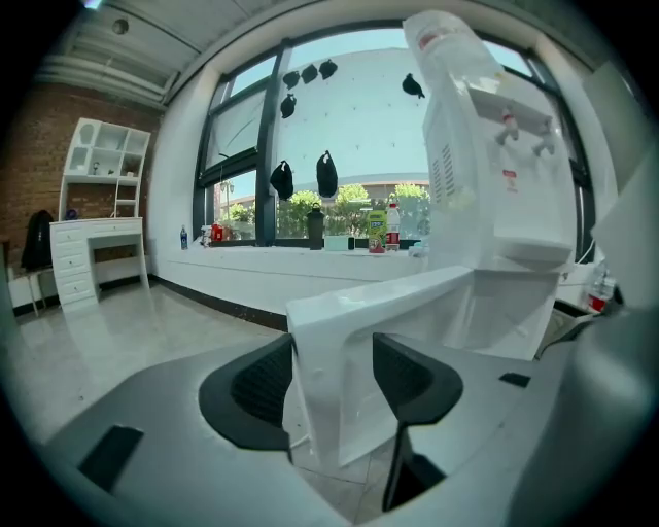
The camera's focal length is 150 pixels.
Is the surface at [311, 242] at a shallower depth than the surface at [397, 395]?
no
Is the surface at [280, 219] at a shallower depth than the surface at [410, 197]?
no
Is the surface at [408, 179] at a shallower depth than the surface at [377, 241]?
no
the depth at the surface at [224, 309] in centimetres?
around 80.1 centimeters
